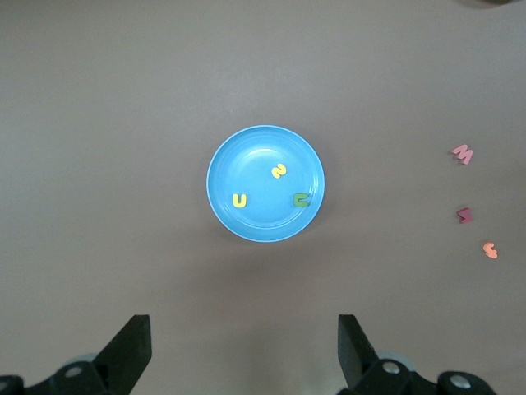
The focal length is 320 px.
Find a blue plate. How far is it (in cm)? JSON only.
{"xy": [265, 178], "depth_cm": 55.1}
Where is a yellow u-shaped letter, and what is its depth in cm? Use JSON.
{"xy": [238, 203], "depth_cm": 55.4}
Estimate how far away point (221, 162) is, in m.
0.536
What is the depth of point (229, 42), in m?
0.518
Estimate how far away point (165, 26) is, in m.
0.512
